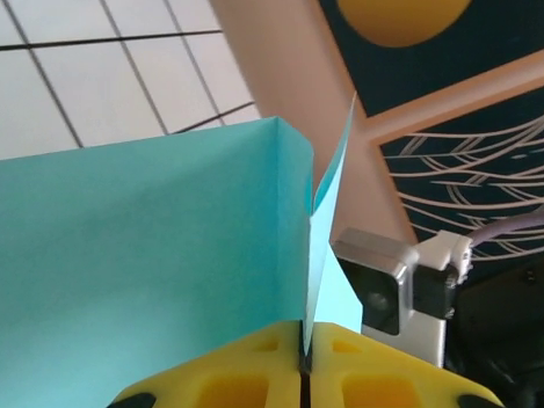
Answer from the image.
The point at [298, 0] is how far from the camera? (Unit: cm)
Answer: Roughly 62 cm.
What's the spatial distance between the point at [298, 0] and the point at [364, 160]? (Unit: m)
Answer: Roughly 0.25 m.
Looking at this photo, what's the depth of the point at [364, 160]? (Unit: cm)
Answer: Roughly 67 cm.
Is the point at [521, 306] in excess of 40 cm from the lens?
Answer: Nope.
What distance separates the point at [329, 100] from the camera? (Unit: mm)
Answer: Roughly 653 mm.
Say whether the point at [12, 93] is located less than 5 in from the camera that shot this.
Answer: Nope.
